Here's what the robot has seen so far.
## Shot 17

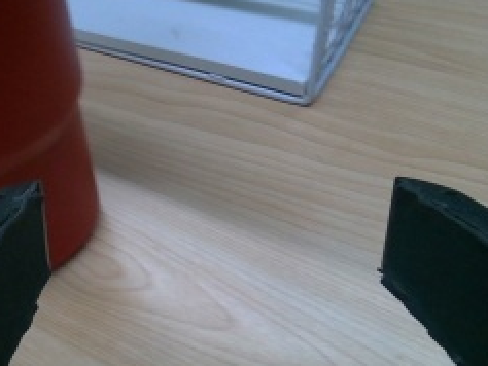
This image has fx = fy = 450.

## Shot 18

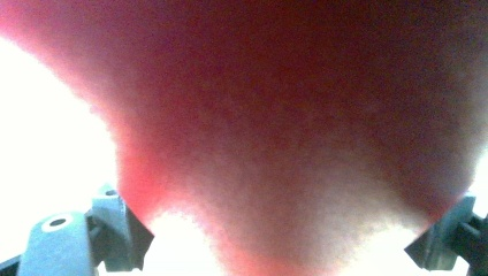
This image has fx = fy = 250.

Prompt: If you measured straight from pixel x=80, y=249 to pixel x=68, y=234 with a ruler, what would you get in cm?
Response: 0.8cm

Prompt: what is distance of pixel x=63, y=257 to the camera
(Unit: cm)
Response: 5.5cm

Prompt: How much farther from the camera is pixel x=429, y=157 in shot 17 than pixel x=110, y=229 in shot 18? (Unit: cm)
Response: 16.8cm

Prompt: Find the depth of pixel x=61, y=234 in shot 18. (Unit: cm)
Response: 6.2cm

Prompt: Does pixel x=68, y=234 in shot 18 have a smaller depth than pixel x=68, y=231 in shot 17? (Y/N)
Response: Y

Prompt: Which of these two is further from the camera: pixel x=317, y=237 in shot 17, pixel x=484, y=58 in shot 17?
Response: Pixel x=484, y=58 in shot 17

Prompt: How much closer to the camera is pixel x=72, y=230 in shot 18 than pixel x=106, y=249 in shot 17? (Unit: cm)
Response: 12.4cm

